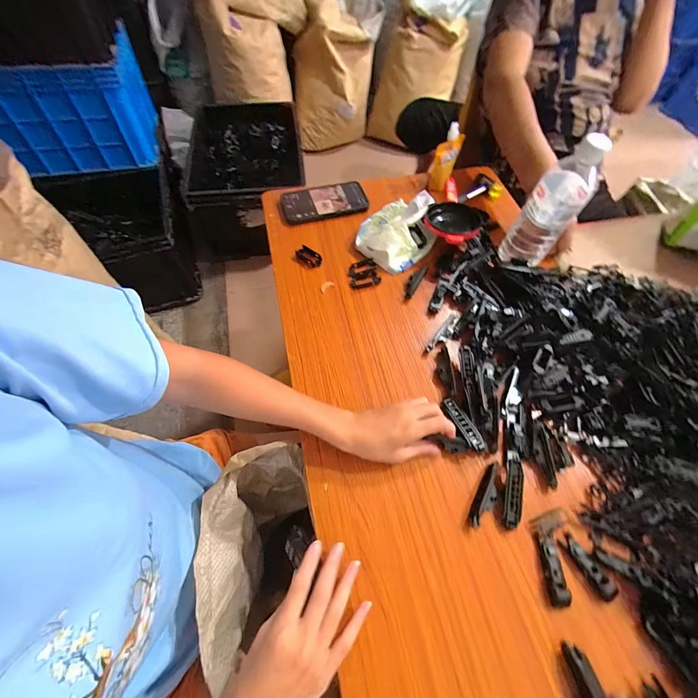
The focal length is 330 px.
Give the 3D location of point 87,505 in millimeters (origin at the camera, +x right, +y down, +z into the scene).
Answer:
(-170, 102, 214)

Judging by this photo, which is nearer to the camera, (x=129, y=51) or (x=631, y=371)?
(x=631, y=371)

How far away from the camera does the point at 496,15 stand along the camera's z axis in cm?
62.4

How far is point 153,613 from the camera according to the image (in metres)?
0.284

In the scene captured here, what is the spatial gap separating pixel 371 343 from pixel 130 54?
1629 mm

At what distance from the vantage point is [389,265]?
1.845ft

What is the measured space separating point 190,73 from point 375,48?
1071 mm

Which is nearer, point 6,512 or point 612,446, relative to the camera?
point 6,512

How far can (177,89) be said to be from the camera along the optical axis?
77.69 inches

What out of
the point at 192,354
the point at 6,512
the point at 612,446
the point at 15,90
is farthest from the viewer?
the point at 15,90

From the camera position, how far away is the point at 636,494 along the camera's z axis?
15.11 inches

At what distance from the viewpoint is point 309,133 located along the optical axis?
1.792 metres

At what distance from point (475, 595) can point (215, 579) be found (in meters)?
0.295

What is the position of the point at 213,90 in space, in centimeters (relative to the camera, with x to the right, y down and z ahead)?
(-73.4, -140.0, 178.1)

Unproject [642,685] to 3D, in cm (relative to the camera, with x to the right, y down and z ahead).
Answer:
(28.0, 32.1, 31.3)

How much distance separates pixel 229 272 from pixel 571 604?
1.428m

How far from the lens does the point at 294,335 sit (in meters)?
0.509

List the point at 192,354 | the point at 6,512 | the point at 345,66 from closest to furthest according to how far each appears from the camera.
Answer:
1. the point at 6,512
2. the point at 192,354
3. the point at 345,66

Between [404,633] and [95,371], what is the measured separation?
37.1 cm

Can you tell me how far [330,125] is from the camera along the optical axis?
1827 mm

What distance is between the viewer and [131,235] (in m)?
1.240

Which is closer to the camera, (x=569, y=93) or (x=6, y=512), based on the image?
(x=6, y=512)

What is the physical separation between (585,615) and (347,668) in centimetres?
25.0
